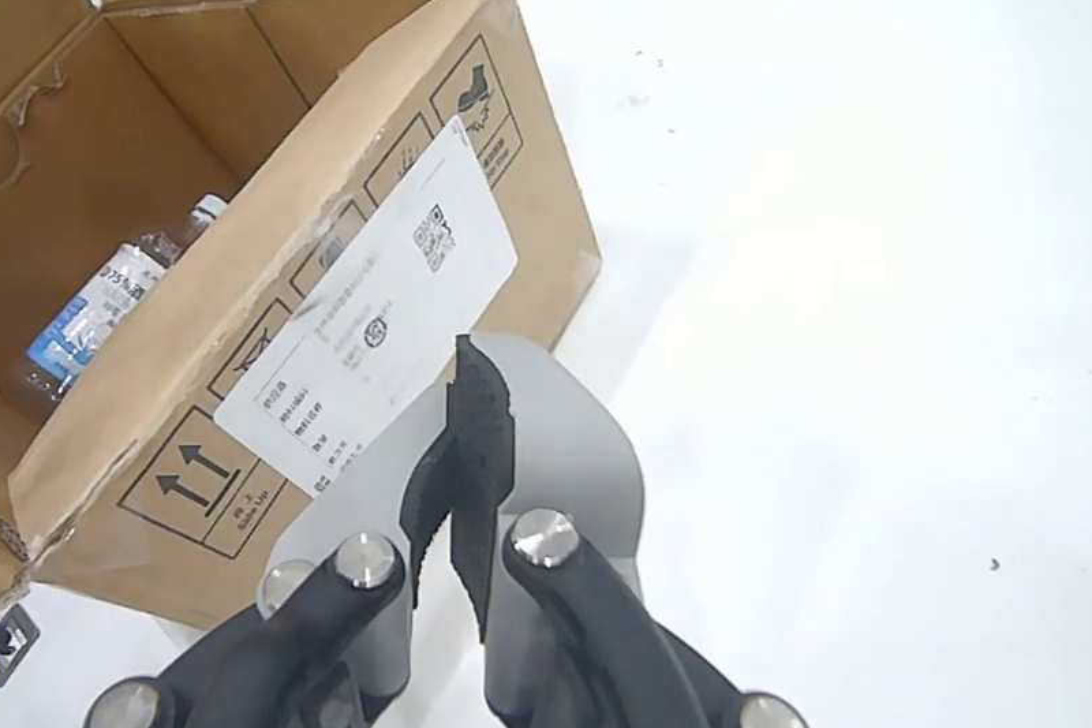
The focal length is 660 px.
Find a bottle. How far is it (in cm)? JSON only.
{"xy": [139, 264], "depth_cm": 40.8}
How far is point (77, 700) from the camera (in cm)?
110.4
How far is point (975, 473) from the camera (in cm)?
22.9
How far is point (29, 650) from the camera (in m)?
1.191
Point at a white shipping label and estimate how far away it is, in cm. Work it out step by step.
Pixel: (430, 260)
Edges: (270, 463), (489, 189)
Size in pixels = √((489 - 270)² + (463 - 189)²) = 351 px
Real size ≈ 12.8 cm
Distance = focal length × real size / size in pixels = 660 × 12.8 / 351 = 24.1 cm
